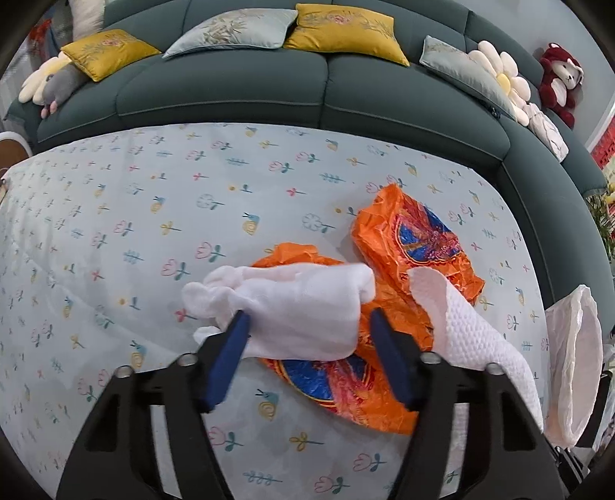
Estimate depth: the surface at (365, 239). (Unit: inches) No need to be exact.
7 in
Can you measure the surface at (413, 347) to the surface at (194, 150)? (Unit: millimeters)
268 mm
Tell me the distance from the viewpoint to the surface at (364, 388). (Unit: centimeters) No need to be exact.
13 cm
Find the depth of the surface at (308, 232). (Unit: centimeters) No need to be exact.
19 cm
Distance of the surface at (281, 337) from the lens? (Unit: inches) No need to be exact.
5 in
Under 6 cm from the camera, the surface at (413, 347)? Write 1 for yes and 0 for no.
0
